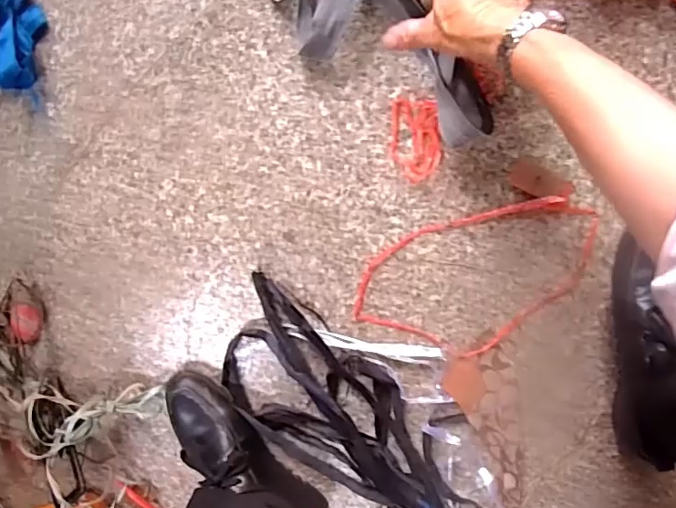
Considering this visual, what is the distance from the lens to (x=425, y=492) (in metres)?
0.566

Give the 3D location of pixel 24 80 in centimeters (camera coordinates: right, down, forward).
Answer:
(-33.4, -18.8, 50.7)

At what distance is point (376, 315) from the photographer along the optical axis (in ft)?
1.787

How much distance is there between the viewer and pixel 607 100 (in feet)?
0.803

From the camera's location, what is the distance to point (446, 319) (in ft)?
1.760

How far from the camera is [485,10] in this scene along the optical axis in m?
0.333

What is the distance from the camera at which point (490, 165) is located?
48.9 centimetres

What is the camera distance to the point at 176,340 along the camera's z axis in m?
0.585

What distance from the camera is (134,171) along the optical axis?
1.776ft

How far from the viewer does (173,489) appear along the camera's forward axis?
2.135 feet
